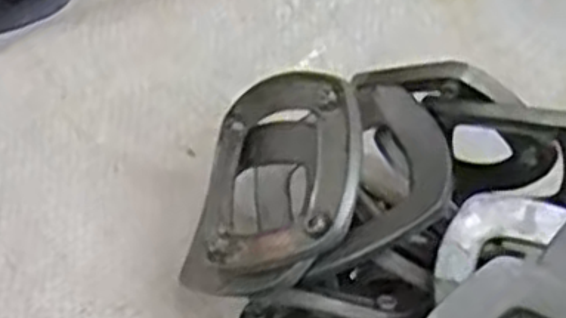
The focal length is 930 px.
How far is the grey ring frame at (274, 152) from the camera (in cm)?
28.7
